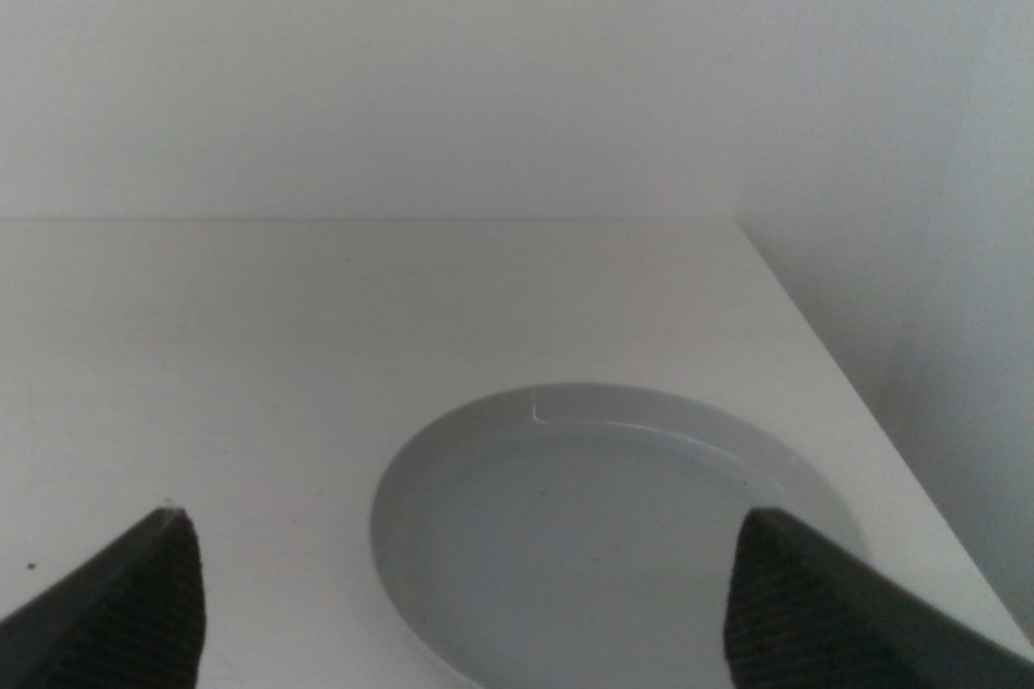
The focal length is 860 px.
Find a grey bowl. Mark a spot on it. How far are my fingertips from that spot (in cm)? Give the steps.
Where the fingertips would meet: at (460, 582), depth ≈ 11.9 cm
Grey bowl: at (622, 526), depth ≈ 35.3 cm
Forward = object depth − fingertip depth = 35.3 − 11.9 = 23.4 cm
Right of the fingertips ≈ 8.0 cm
Down from the fingertips ≈ 4.0 cm
Total distance = √(forward² + right² + down²) = √(23.4² + 8.0² + 4.0²) = 25.1 cm
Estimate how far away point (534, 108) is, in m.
0.586
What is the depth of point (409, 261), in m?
0.574
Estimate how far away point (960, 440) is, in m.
0.573
